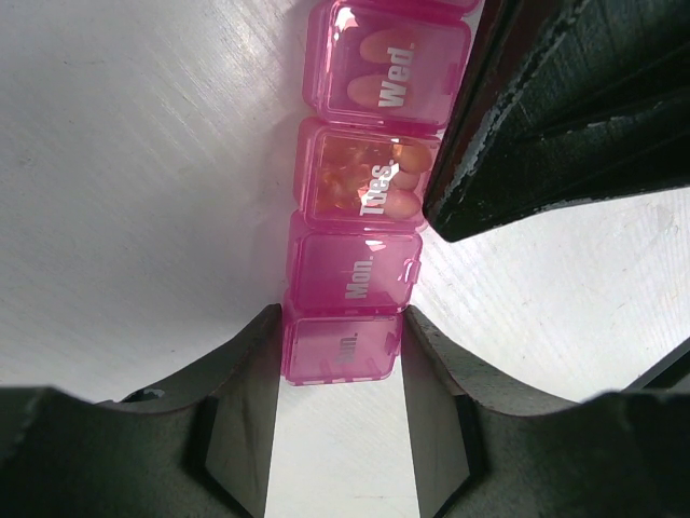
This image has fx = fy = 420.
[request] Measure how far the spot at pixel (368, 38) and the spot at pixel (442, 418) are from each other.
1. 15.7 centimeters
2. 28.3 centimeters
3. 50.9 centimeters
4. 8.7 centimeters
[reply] 4. 8.7 centimeters
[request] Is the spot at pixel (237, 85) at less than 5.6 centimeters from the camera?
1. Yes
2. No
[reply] 2. No
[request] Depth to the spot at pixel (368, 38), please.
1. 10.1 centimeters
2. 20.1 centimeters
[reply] 1. 10.1 centimeters
